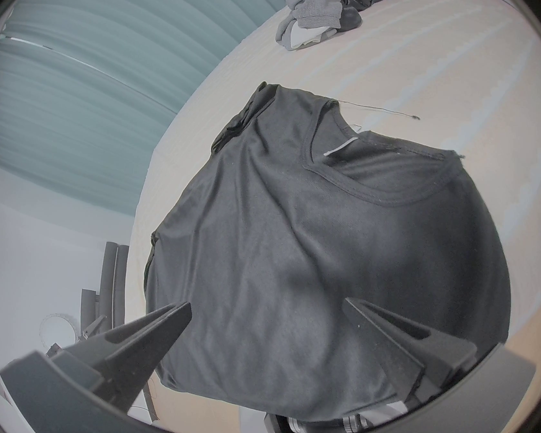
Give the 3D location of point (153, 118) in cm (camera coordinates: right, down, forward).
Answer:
(-102.6, -87.6, 114.9)

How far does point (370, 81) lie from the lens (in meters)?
0.15

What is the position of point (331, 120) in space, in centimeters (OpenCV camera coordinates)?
(7.1, -11.0, 17.0)

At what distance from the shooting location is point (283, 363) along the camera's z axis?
122 millimetres

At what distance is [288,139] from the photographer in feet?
0.66

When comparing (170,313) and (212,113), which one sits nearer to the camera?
(170,313)

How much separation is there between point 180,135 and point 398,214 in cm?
77.7

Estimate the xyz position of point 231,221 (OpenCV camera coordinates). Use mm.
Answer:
(-52, 6, 219)

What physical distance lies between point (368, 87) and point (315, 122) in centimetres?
8.1

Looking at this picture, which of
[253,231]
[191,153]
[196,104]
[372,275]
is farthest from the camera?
[196,104]

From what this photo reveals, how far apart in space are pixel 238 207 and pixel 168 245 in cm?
23.5

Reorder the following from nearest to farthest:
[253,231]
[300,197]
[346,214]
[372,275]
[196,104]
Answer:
1. [372,275]
2. [346,214]
3. [300,197]
4. [253,231]
5. [196,104]

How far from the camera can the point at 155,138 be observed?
1.30m

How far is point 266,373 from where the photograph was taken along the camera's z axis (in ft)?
0.41

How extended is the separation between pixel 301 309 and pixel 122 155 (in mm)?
2036

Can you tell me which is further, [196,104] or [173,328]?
[196,104]

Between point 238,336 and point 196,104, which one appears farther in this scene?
point 196,104

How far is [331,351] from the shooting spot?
0.10m

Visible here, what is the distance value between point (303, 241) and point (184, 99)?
1.61 m

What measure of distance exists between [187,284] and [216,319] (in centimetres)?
8.9

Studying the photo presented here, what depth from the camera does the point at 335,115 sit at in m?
0.17

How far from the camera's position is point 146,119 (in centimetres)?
112.4

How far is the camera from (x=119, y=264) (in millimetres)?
1515
